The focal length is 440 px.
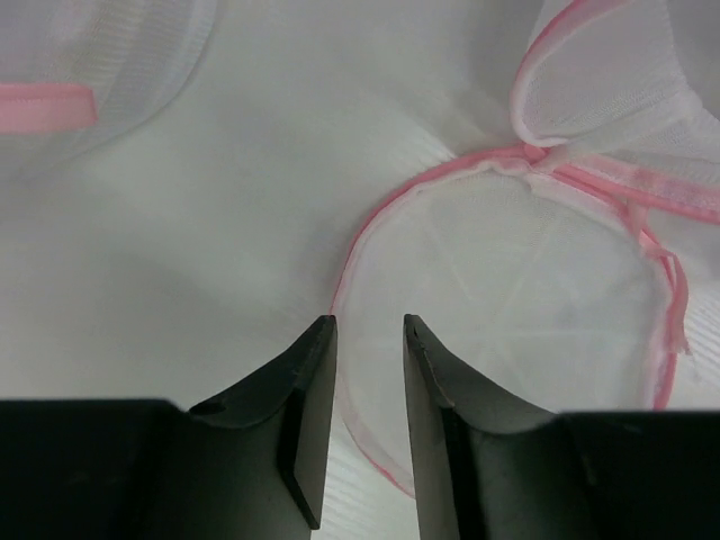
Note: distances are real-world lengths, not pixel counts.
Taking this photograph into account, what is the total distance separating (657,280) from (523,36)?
137mm

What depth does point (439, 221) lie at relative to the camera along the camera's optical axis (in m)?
0.206

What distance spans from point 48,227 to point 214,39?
109 millimetres

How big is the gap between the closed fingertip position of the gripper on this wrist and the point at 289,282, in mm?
66

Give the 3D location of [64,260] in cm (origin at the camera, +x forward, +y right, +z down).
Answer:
(19.2, -13.3, -0.5)

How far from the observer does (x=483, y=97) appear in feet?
0.651

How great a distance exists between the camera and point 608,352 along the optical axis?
0.223m

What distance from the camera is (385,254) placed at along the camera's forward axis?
0.674 feet

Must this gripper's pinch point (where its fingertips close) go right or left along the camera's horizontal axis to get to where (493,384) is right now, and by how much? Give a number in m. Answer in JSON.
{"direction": "right", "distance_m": 0.025}

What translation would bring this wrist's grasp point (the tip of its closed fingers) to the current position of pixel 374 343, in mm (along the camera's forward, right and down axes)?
(61, 3, 16)

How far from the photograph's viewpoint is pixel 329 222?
0.201 meters

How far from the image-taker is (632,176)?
0.202 meters

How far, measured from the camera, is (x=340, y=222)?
0.202 meters

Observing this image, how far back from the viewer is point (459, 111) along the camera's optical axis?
0.200 metres

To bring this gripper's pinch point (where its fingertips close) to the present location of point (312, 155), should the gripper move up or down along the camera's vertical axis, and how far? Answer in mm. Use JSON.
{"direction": "up", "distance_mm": 71}

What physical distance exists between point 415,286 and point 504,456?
0.540 feet

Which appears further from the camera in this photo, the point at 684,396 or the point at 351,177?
the point at 684,396

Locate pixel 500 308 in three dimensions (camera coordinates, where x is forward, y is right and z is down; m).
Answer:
(0.214, 0.065, 0.019)

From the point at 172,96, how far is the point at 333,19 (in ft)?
0.254

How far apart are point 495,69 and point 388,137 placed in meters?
0.057

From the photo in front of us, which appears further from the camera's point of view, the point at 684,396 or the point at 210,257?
the point at 684,396

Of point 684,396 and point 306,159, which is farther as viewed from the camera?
point 684,396

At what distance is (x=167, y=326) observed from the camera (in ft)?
0.656

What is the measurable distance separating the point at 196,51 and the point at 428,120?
0.105 meters

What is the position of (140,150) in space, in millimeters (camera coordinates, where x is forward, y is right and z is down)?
(190, -98, -53)
